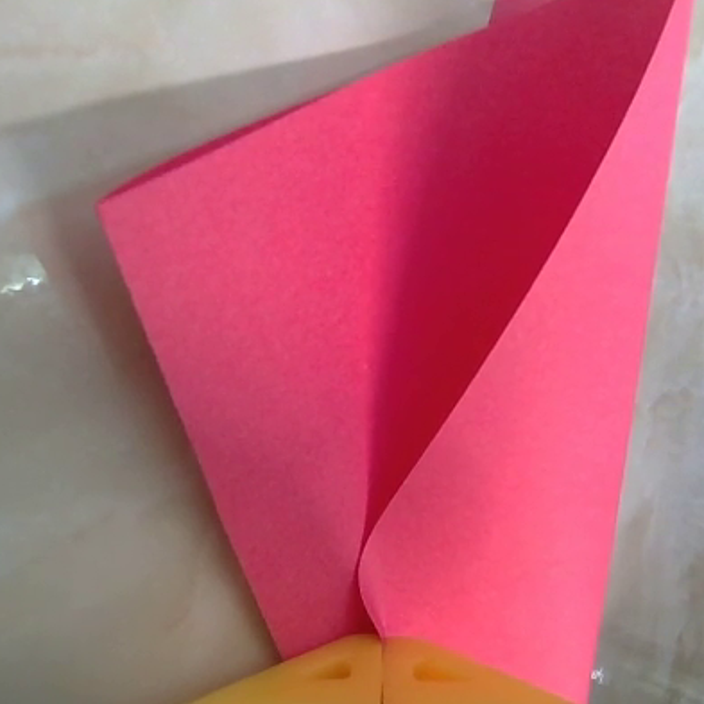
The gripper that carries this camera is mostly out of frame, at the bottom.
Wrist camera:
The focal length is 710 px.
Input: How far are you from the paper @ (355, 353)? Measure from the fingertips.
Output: 4.4 centimeters
